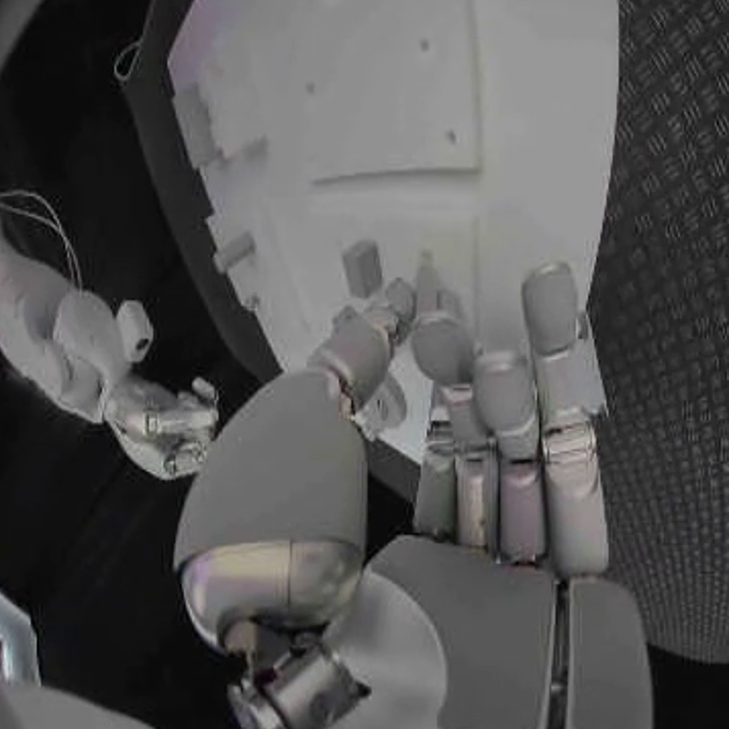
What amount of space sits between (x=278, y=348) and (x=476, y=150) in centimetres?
33.1

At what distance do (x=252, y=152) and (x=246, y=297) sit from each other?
0.15 m

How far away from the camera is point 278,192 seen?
0.641 feet

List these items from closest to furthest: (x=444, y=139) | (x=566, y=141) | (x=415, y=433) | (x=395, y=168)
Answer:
1. (x=566, y=141)
2. (x=444, y=139)
3. (x=395, y=168)
4. (x=415, y=433)

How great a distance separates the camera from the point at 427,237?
122 millimetres

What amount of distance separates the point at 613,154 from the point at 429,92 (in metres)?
0.07

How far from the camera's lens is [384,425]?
0.24m

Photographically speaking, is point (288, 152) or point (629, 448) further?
point (288, 152)

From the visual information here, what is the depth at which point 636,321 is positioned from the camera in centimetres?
8.0

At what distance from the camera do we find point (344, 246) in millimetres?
167

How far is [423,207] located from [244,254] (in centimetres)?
17.7

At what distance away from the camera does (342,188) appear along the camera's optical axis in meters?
0.15

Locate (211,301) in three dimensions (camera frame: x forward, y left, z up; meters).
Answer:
(0.555, 0.333, 0.110)

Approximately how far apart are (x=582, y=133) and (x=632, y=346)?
77 millimetres

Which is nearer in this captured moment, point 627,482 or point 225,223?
point 627,482

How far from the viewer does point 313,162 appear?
14.7cm

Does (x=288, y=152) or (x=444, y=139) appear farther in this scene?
(x=288, y=152)

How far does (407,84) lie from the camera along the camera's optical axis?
3.55 inches

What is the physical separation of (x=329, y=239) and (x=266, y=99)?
0.09m

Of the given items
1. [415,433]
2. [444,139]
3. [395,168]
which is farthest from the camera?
[415,433]

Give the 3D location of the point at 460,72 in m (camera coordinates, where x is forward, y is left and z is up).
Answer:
(0.075, -0.030, 0.085)

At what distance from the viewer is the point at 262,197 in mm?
213

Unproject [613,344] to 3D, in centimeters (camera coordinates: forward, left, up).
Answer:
(9.2, -11.1, 0.9)
